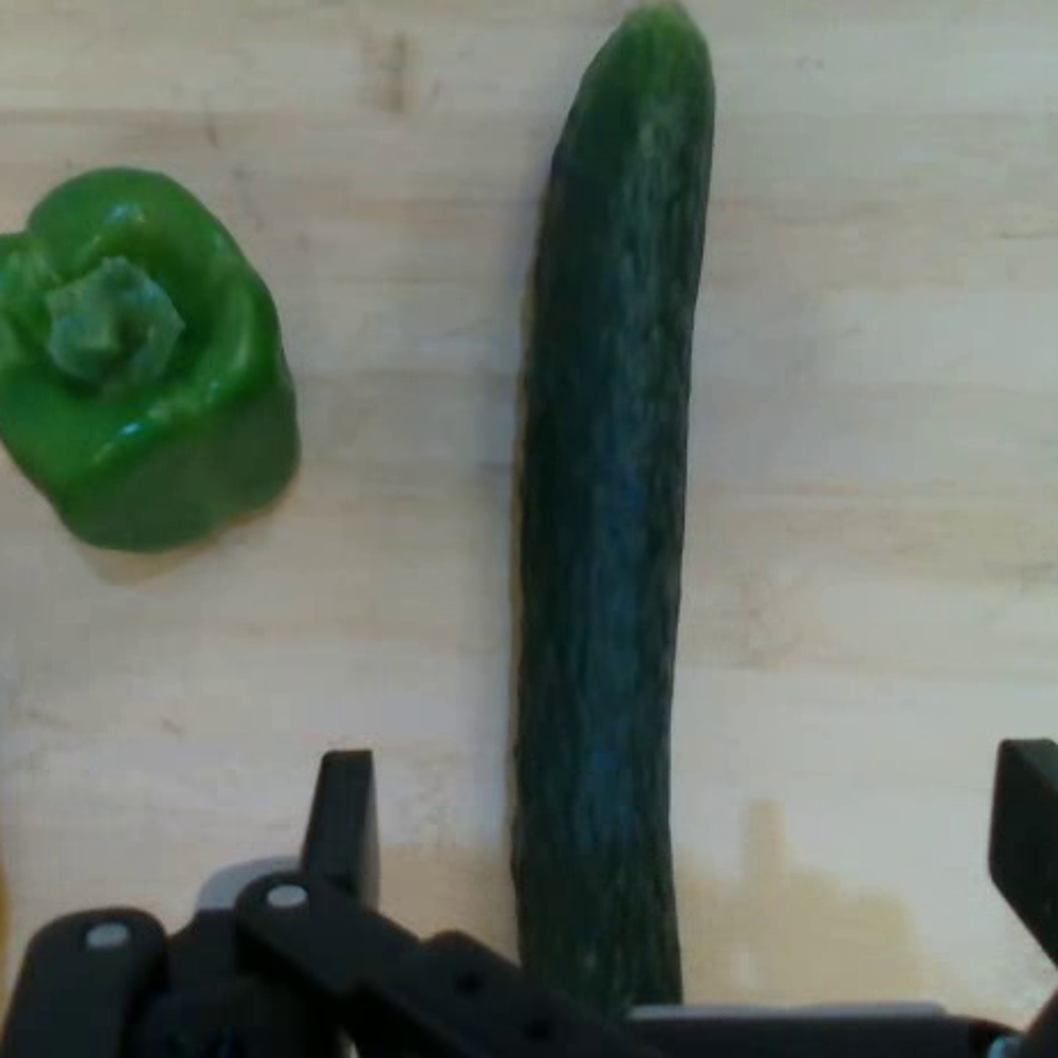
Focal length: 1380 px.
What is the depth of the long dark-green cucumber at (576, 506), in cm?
31.4
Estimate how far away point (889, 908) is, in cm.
31.5
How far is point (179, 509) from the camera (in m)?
0.313
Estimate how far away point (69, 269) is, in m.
0.292
